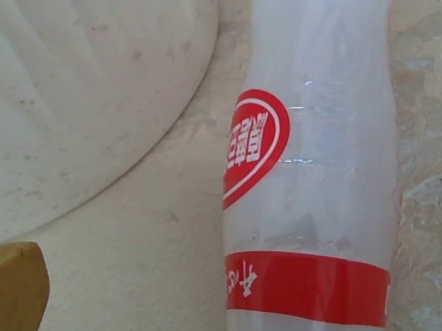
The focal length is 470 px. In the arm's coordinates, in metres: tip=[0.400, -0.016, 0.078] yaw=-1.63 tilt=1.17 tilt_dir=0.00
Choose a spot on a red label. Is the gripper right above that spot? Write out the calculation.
Red label: pixel (306, 287)
Going straight down, the gripper lands at: (293, 302)
Gap right in the picture ≈ 0.004 m
Gap up in the picture ≈ 0.003 m
Picture right, in the arm's axes = (cos(yaw), sin(yaw)) = (cos(-1.63), sin(-1.63)) = (-0.059, -0.998)
Picture up, in the arm's axes = (-sin(yaw), cos(yaw)) = (0.998, -0.059)
Move = gap right · picture right + gap up · picture up = 0.004 · (-0.059, -0.998) + 0.003 · (0.998, -0.059) = (0.003, -0.004) m
New position = tip + move = (0.400, -0.016) + (0.003, -0.004) = (0.403, -0.020) m
Distance to move = √(0.003² + (-0.004)²) = 0.005 m
Lined up (within 0.02 m)? 0.005 < 0.02, so yes
